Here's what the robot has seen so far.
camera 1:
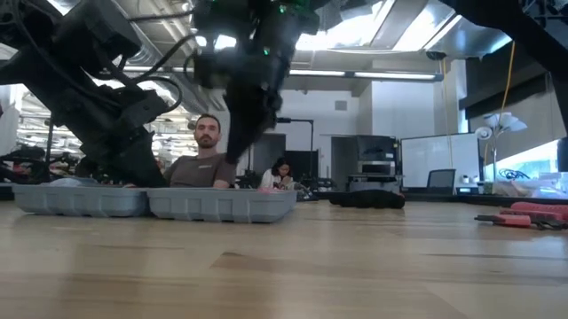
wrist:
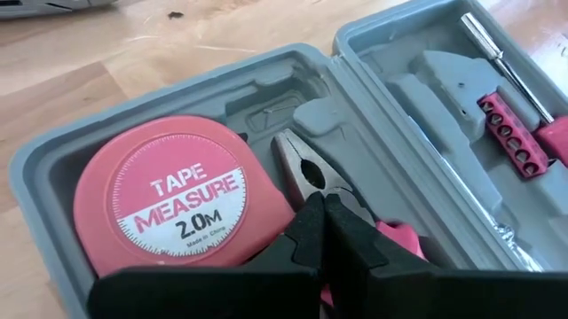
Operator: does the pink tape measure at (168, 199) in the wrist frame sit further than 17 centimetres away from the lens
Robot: Nope
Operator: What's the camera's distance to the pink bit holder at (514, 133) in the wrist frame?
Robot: 15.0 centimetres or so.
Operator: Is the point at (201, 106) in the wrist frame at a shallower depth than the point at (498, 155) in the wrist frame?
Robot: Yep
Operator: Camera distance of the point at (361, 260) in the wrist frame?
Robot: Depth: 6.1 centimetres.
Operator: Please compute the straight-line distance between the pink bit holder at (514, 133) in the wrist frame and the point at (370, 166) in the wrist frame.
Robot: Around 9.5 centimetres.
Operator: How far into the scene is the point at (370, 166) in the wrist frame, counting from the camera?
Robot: 11.5 centimetres, roughly.
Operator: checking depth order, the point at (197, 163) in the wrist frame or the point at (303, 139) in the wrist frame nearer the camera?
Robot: The point at (197, 163) in the wrist frame, I think.
